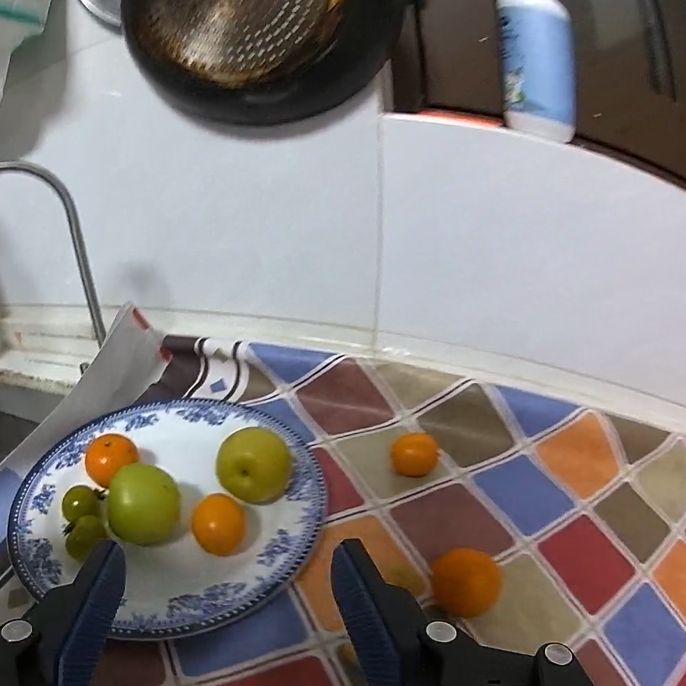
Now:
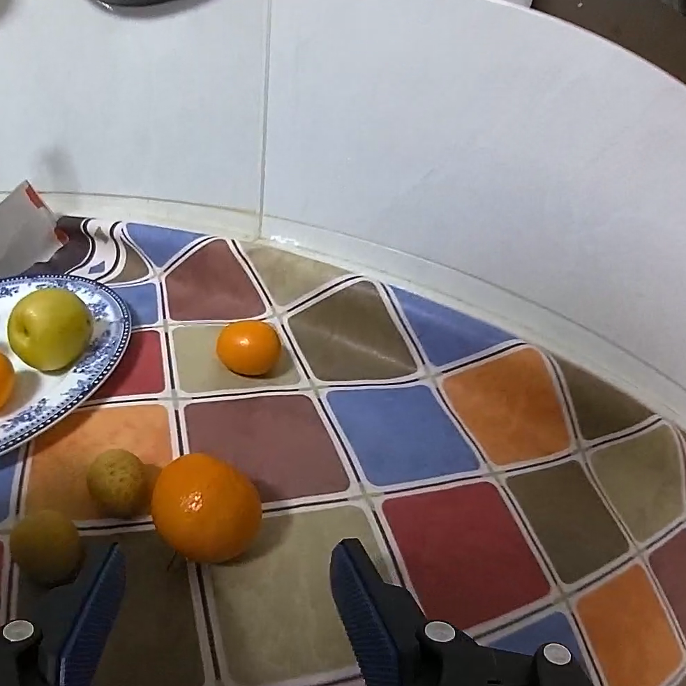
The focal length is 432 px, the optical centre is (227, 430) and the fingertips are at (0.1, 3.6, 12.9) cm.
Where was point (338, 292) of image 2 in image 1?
[456, 394]
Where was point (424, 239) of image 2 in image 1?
[510, 341]
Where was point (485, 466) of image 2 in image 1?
[578, 503]
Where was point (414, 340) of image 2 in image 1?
[514, 423]
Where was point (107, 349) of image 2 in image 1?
[307, 475]
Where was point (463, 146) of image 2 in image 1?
[539, 268]
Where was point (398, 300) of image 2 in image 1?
[501, 395]
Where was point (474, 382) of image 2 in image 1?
[558, 444]
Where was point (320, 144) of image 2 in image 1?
[429, 271]
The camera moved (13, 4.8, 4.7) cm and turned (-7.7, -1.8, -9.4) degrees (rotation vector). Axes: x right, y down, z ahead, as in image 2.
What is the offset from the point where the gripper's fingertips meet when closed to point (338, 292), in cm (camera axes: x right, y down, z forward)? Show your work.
Match in image 1: (456, 394)
Lens distortion: too large to triangulate
Depth by eye ≈ 25.2 cm
Right of the camera ≈ 6.8 cm
Down from the camera ≈ -8.6 cm
Offset = (right, down, depth) - fingertips = (6.8, -8.6, 25.2) - (0.1, 3.6, 12.9) = (6.7, -12.2, 12.3) cm
Between the fingers? no
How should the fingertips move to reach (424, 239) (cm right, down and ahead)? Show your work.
Match in image 1: (510, 341)
Lens distortion: too large to triangulate
Depth by eye ≈ 23.0 cm
Right of the camera ≈ 12.3 cm
Down from the camera ≈ -11.9 cm
Offset = (right, down, depth) - fingertips = (12.3, -11.9, 23.0) - (0.1, 3.6, 12.9) = (12.2, -15.5, 10.1) cm
Between the fingers? no
